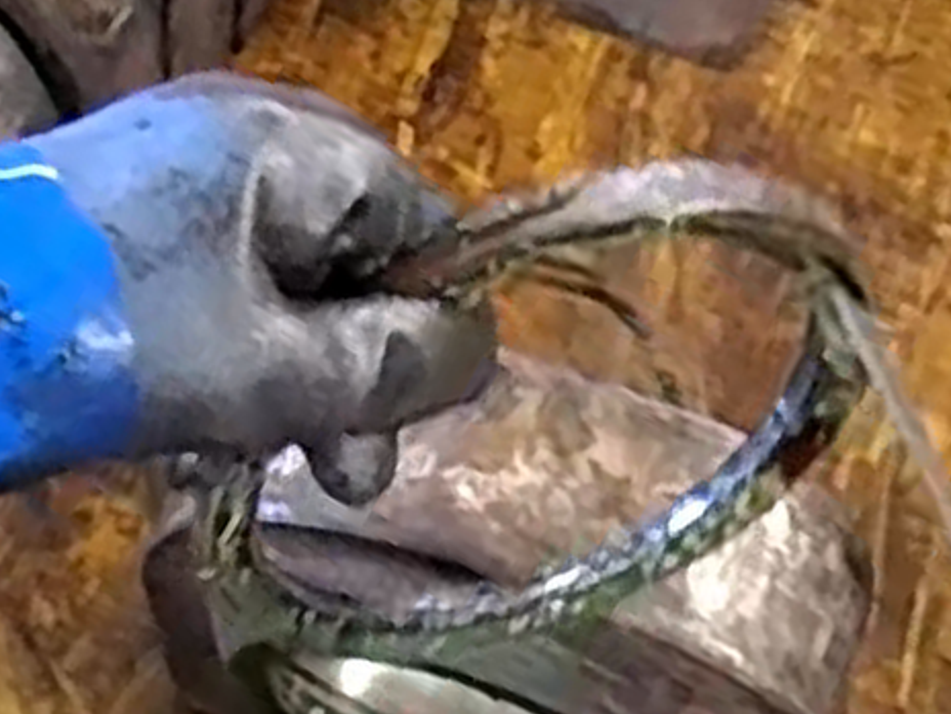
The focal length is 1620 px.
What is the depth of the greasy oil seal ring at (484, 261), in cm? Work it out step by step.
Edge pixels: (204, 495), (865, 306)
True span ≈ 19.3 cm
Apparent span = √((865 - 204)² + (495 - 306)²) = 687 px
Distance = focal length × true span / apparent span = 1620 × 19.3 / 687 = 45.5 cm
